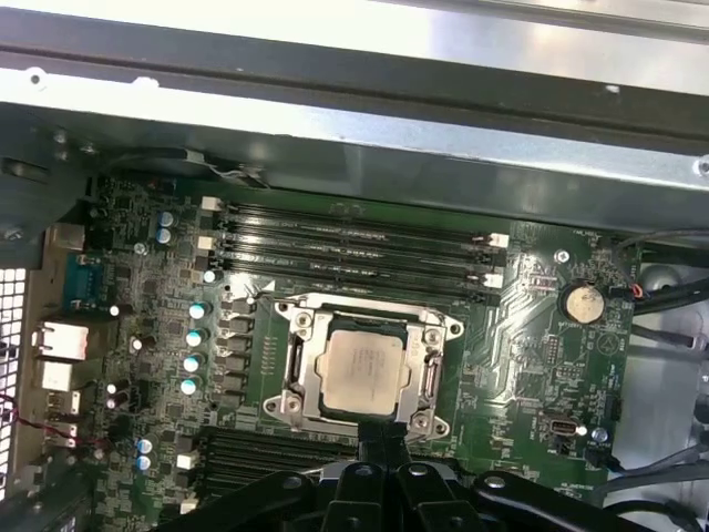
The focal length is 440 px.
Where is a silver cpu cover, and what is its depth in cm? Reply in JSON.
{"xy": [374, 368], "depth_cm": 23.2}
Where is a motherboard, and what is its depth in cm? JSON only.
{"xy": [277, 313], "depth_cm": 24.0}
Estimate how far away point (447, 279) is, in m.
0.24
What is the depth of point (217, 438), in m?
0.24
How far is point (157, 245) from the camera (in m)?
0.24
